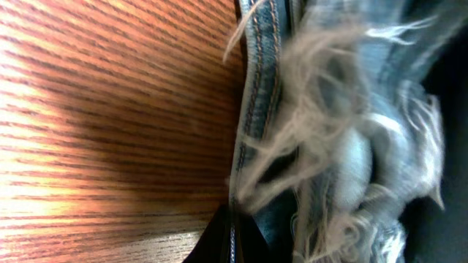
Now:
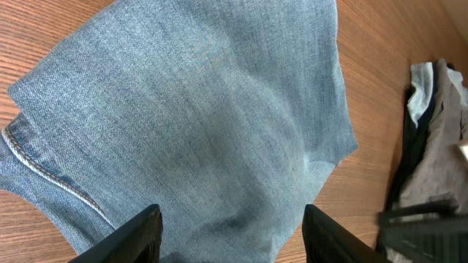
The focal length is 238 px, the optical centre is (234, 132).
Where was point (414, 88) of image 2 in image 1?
out of view
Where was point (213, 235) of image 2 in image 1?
out of view
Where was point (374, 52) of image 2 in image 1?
out of view
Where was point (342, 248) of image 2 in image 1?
on the gripper
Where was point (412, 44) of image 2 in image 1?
out of view
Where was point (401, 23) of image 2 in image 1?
out of view
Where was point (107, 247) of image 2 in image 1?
on the gripper
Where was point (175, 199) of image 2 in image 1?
out of view
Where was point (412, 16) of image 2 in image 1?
out of view
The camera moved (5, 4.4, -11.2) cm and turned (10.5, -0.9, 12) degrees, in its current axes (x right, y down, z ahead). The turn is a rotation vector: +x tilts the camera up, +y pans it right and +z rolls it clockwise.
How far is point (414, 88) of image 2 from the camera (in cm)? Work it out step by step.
In image 1: out of view, so can't triangulate
Estimated depth ≈ 45.4 cm
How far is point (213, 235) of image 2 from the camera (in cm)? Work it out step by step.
In image 1: out of view, so can't triangulate
Estimated depth ≈ 22.6 cm
